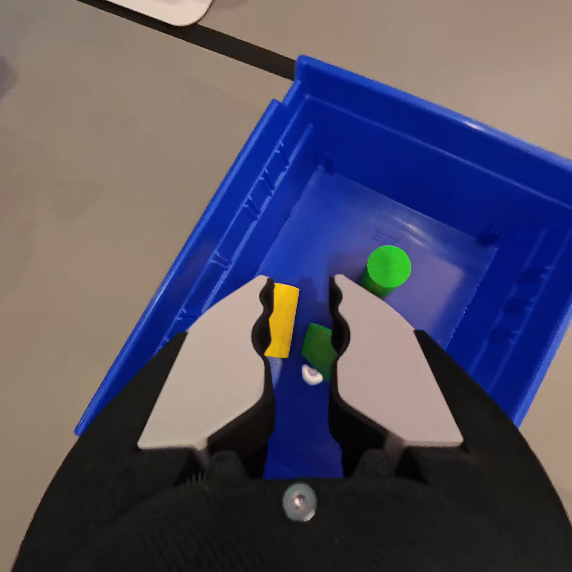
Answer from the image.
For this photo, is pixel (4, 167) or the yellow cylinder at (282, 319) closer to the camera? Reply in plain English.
Of pixel (4, 167) and the yellow cylinder at (282, 319), the lower depth value goes to the yellow cylinder at (282, 319).
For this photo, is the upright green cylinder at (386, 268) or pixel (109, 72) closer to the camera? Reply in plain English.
Of the upright green cylinder at (386, 268) and pixel (109, 72), the lower depth value goes to the upright green cylinder at (386, 268).
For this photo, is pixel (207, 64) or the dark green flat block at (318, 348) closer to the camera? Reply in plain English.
Of pixel (207, 64) and the dark green flat block at (318, 348), the lower depth value goes to the dark green flat block at (318, 348).
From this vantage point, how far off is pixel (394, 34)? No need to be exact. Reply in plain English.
Measured from the camera, pixel (394, 34) is 30 cm away.
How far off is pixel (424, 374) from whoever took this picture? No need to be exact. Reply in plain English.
The distance between the lens and pixel (424, 374) is 8 cm.
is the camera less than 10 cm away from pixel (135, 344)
No
